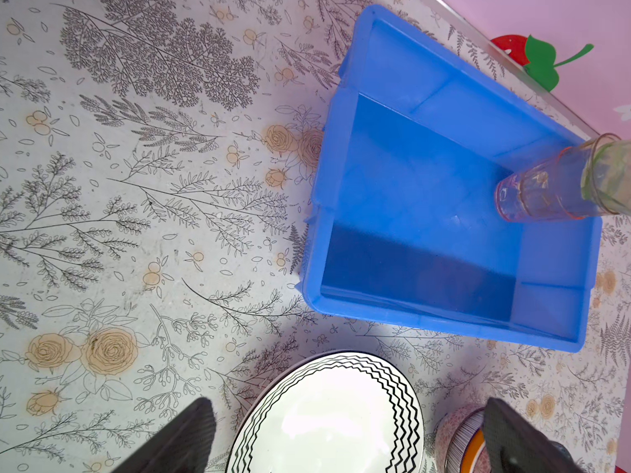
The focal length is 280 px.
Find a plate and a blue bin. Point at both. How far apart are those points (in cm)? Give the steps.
Plate: at (330, 431), depth ~ 30.8 cm
Blue bin: at (416, 257), depth ~ 36.2 cm
Difference across the image ~ 20.7 cm
Depth difference = 36.2 - 30.8 = 5.4 cm
Total distance = sqrt(difference across the image**2 + depth difference**2) = sqrt(20.7**2 + 5.4**2) = 21.4 cm
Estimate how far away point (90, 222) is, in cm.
24.0
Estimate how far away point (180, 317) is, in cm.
26.7
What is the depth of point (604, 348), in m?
0.541
